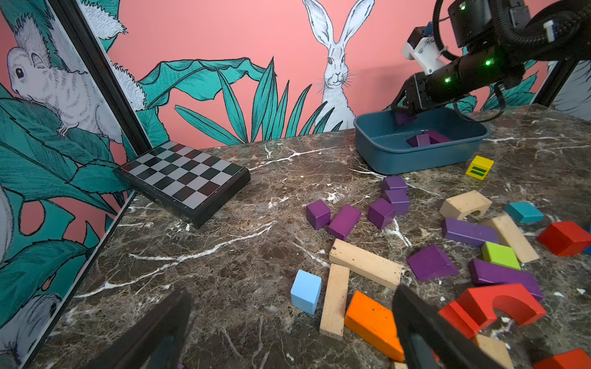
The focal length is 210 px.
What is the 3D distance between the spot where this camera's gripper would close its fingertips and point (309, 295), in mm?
155

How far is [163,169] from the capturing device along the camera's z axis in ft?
1.459

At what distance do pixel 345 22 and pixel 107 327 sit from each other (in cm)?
66.3

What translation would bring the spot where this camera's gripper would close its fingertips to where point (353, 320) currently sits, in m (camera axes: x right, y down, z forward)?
(0.065, 0.086, 0.117)

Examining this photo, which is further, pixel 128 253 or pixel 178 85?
pixel 178 85

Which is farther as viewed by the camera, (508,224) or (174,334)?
(508,224)

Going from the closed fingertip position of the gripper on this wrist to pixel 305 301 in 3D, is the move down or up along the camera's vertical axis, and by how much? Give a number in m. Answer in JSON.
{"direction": "down", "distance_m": 0.077}

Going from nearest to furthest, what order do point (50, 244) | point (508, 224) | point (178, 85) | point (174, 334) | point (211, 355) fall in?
point (174, 334) < point (211, 355) < point (508, 224) < point (50, 244) < point (178, 85)

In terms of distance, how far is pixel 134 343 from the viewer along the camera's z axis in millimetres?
63

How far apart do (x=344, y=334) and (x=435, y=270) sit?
0.135 meters

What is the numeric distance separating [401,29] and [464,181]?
372 millimetres

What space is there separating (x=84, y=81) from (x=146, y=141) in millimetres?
166

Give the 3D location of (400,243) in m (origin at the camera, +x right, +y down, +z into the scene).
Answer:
(0.163, 0.090, 0.307)

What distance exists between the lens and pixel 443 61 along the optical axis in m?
0.393

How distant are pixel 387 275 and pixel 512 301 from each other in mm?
121

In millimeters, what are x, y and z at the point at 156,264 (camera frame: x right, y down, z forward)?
(-200, 119, 308)

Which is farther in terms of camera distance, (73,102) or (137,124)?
(137,124)

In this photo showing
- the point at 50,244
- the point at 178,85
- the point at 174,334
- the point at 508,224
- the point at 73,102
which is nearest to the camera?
the point at 174,334

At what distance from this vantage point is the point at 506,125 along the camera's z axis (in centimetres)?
54.2

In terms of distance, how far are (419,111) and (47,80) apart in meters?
0.662

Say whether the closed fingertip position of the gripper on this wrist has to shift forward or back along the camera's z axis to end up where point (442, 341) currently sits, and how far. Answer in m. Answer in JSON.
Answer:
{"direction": "back", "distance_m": 0.029}

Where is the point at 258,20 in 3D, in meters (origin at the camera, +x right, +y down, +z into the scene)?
(-0.070, -0.330, 0.458)

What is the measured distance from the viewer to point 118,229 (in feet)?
1.191

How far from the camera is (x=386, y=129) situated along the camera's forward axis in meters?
0.521

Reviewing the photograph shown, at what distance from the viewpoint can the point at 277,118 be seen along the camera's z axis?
58.4 centimetres

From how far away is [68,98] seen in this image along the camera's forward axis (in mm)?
382

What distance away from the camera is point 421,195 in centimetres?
37.6
